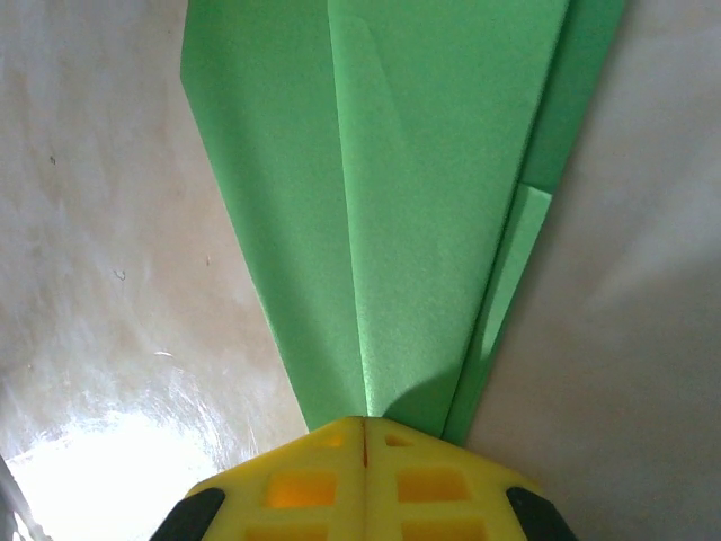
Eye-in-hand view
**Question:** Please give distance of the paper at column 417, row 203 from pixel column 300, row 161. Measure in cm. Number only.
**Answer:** 2.9

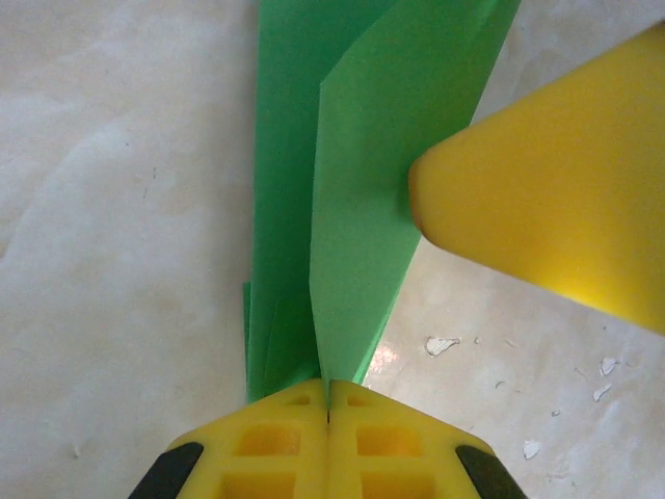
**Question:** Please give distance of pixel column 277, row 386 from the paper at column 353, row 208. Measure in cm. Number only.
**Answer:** 4.2

